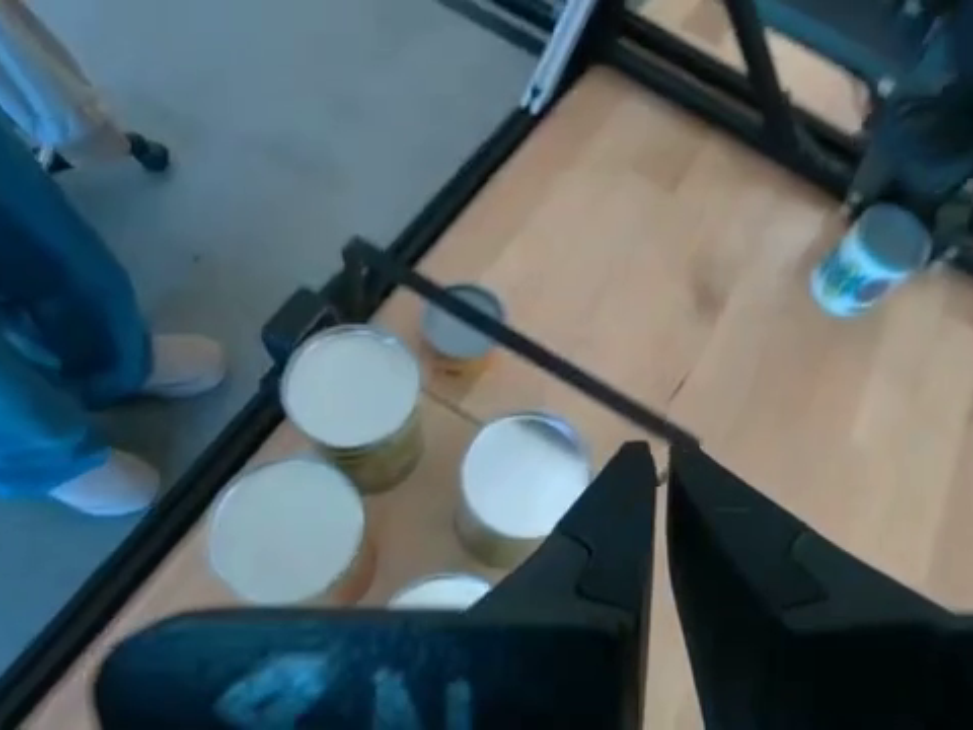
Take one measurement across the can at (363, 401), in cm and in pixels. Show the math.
Real size ≈ 6.5 cm
Endpoints: (318, 447), (411, 354)
Apparent size = sqrt((411 - 318)^2 + (447 - 354)^2) = 132 px
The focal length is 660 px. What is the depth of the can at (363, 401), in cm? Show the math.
Depth = focal length * real size / apparent size = 660 * 6.5 / 132 = 32.5 cm
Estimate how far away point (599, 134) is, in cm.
63.8
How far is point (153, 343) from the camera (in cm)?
115.9
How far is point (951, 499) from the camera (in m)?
0.543
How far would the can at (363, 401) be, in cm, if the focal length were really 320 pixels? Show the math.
Depth = focal length * real size / apparent size = 320 * 6.5 / 132 = 15.8 cm
